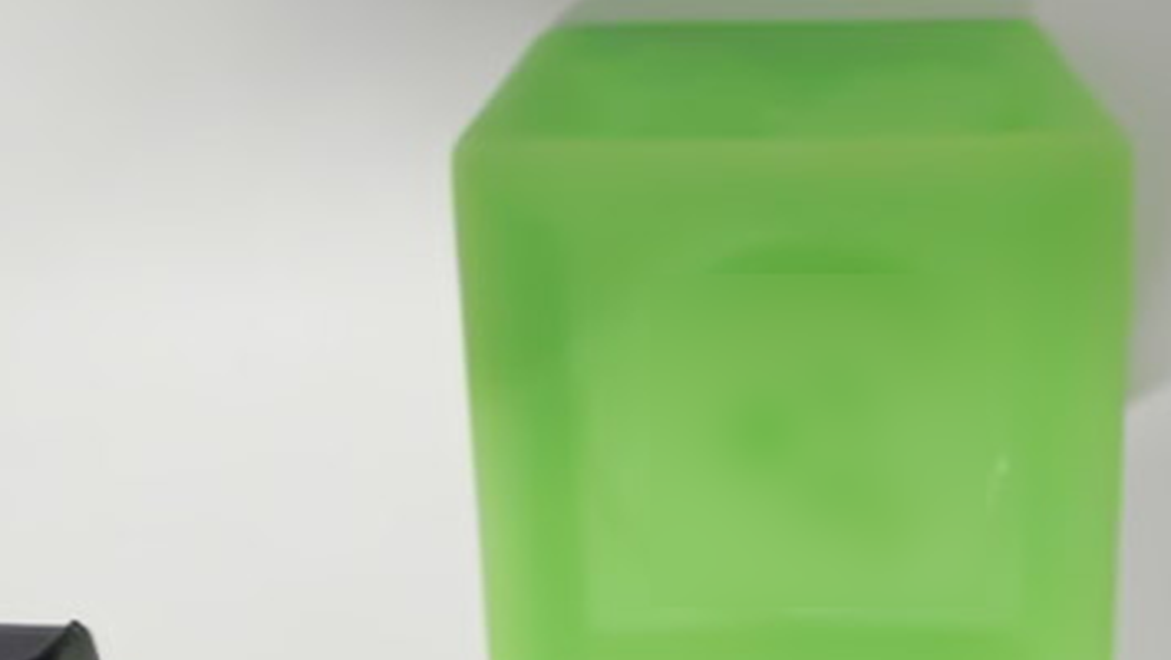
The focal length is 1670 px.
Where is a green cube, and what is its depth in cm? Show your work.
Pixel: (793, 272)
Edges: (473, 382), (1123, 382)
Size in the image = 1123 - 473 = 650 px
True size ≈ 5.3 cm
Distance = focal length · true size / size in the image = 1670 · 5.3 / 650 = 13.6 cm
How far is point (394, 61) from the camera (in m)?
0.182
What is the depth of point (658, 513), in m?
0.141
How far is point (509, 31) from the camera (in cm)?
18.1
